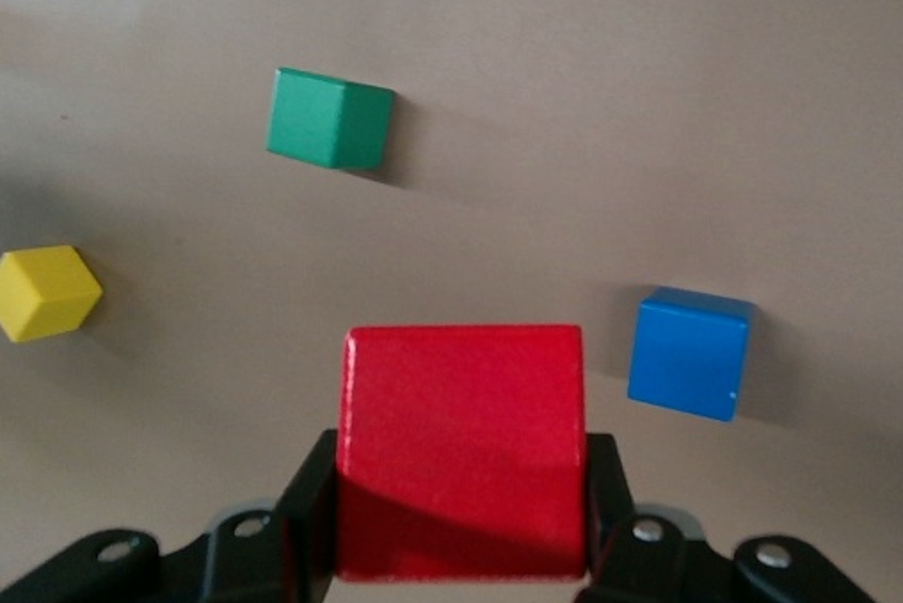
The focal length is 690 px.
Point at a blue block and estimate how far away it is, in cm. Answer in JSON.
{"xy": [690, 354], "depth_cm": 31.3}
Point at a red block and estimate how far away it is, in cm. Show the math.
Position in the image: (463, 450)
Edge pixels: (461, 326), (461, 578)
Apparent size = 578 - 326 = 252 px
Physical size ≈ 4.7 cm
Depth = focal length · physical size / apparent size = 690 · 4.7 / 252 = 12.9 cm
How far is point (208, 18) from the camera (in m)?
0.47
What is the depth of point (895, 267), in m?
0.33
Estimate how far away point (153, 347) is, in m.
0.51
